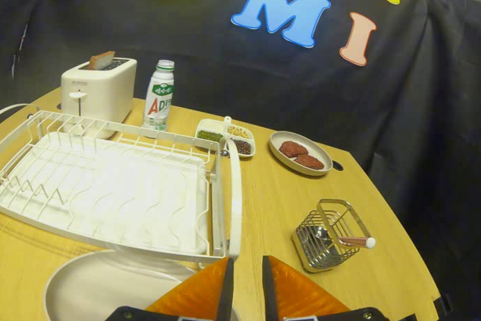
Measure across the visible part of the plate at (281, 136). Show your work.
Physical span ≈ 21.3 cm
Edge pixels: (269, 138), (330, 169)
Span in pixels = √((330 − 269)² + (169 − 138)²) = 68 px
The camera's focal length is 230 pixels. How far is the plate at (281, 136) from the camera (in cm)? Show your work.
Depth = focal length × physical span ÷ span in pixels = 230 × 21.3 ÷ 68 = 72.0 cm
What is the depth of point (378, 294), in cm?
31.3
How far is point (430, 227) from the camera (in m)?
0.76
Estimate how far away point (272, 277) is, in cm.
10.9
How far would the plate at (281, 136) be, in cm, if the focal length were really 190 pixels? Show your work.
Depth = focal length × physical span ÷ span in pixels = 190 × 21.3 ÷ 68 = 59.5 cm
